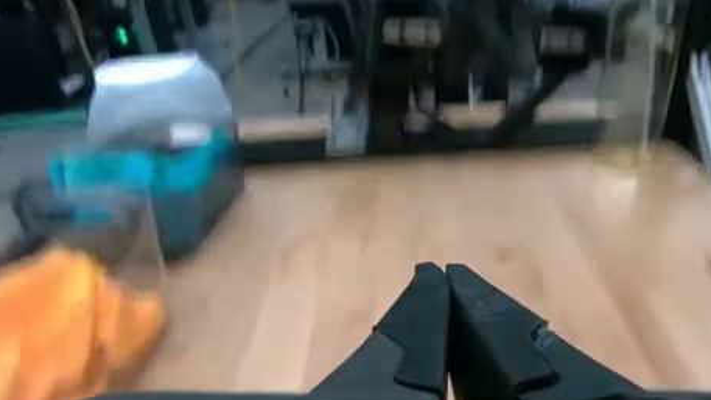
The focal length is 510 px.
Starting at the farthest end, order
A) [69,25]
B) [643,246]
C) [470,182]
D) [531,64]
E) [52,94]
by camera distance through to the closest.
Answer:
1. [69,25]
2. [52,94]
3. [470,182]
4. [643,246]
5. [531,64]

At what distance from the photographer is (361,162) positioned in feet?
2.151

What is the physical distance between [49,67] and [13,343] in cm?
427.4

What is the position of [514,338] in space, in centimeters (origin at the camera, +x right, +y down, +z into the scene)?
(2.3, 2.0, 6.9)

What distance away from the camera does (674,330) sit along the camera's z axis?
341mm

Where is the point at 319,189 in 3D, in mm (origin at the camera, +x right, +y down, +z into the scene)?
(-40, -13, 600)

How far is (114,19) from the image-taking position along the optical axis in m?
4.407

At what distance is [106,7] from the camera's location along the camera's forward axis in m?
4.362

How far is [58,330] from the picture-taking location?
1.043ft

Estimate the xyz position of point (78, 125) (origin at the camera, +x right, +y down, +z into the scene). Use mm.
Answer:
(-1993, -539, 3818)

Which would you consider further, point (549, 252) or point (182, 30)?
point (182, 30)

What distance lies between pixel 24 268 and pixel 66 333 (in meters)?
0.048

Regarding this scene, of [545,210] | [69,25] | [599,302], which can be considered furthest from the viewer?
[69,25]

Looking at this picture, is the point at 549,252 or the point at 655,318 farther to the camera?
the point at 549,252

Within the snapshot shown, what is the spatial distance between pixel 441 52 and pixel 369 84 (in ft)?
0.748

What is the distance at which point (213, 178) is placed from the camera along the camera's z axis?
0.544 metres

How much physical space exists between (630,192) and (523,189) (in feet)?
0.373

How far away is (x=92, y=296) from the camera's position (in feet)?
1.097

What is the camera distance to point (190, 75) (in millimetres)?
2311

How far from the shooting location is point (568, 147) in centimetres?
63.2

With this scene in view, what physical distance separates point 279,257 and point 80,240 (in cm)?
16.3

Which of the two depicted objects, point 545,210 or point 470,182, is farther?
point 470,182

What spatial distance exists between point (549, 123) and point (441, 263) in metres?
0.330
